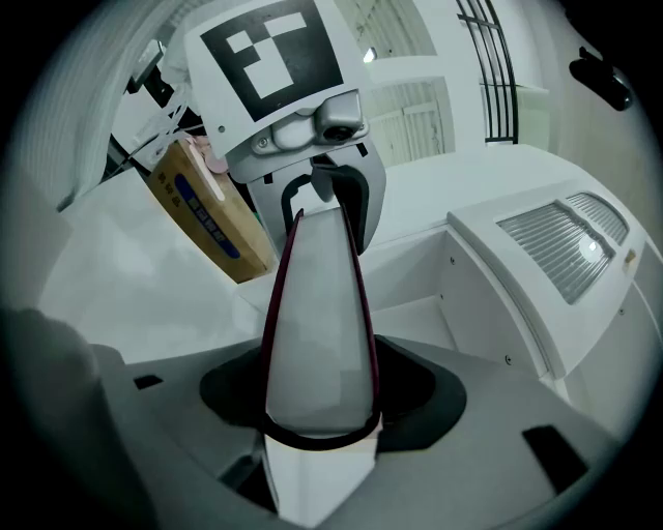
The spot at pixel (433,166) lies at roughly 42.3 inches from the camera.
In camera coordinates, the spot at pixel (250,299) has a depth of 15.0 inches.
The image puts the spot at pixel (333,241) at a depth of 4.2 inches.
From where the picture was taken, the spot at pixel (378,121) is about 107.4 inches away.
